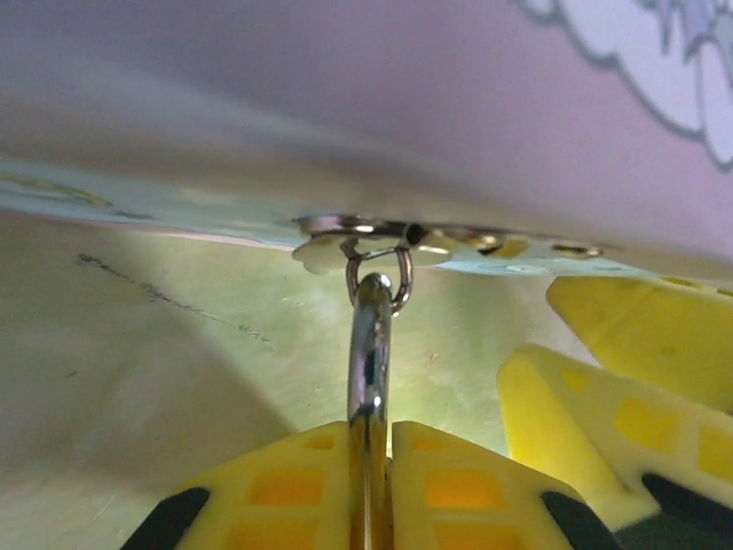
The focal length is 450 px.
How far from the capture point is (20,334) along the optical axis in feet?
0.229

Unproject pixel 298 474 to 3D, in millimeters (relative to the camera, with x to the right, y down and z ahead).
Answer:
(-11, 31, 69)

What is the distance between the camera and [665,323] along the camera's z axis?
118 mm

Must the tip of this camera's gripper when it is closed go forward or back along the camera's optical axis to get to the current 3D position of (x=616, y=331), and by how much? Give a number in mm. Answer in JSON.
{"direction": "forward", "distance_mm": 32}

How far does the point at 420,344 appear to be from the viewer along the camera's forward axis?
120 millimetres

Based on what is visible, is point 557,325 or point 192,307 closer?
point 192,307

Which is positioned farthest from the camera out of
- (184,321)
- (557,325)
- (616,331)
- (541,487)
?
(557,325)

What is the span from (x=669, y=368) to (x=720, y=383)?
0.011 meters

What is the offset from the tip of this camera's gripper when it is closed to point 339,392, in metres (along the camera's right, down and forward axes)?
(-0.007, -0.002, 0.010)

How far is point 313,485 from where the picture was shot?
6.6cm

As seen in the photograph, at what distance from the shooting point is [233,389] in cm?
9.0

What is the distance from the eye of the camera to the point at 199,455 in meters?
0.086

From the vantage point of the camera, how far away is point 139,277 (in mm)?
80

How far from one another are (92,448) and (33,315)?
0.024 meters

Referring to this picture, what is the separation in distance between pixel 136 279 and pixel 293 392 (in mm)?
40

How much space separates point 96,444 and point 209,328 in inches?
1.05

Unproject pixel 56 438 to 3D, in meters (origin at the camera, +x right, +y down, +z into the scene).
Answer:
(-0.051, 0.027, 0.073)

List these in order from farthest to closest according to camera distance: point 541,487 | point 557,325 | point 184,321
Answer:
point 557,325 → point 184,321 → point 541,487

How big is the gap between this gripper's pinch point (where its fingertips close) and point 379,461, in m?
0.017

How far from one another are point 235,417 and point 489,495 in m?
0.051

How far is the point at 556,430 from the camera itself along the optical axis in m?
0.088

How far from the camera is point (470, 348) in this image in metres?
0.131

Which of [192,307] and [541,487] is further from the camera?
[192,307]

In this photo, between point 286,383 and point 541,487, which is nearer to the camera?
point 541,487

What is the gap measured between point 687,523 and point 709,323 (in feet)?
0.207

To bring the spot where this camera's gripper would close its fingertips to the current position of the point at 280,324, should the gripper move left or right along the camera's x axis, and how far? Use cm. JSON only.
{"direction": "left", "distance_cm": 2.0}

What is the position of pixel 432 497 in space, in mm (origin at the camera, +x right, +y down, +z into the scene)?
(9, 32, 64)
